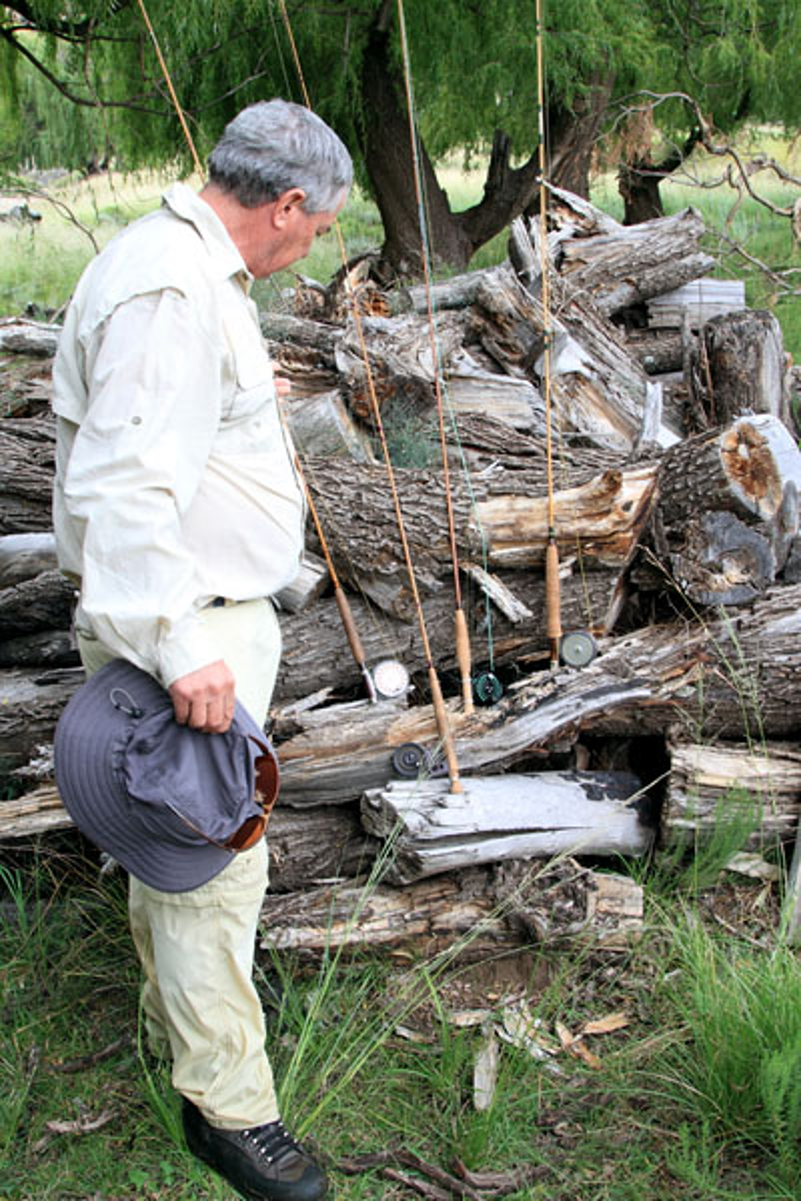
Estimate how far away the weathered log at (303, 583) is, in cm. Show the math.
Endpoints: (321, 558), (284, 612)
Real size ≈ 23.6 cm
Apparent size = √((321 - 284)² + (612 - 558)²) = 65 px
Focal length ≈ 1100 px
Distance from the camera = focal length · real size / apparent size = 1100 · 23.6 / 65 = 399.4 cm
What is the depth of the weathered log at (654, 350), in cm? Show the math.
Endpoints: (626, 345), (683, 345)
Real size ≈ 35.0 cm
Apparent size = 683 - 626 = 57 px
Distance from the camera = focal length · real size / apparent size = 1100 · 35.0 / 57 = 675.4 cm
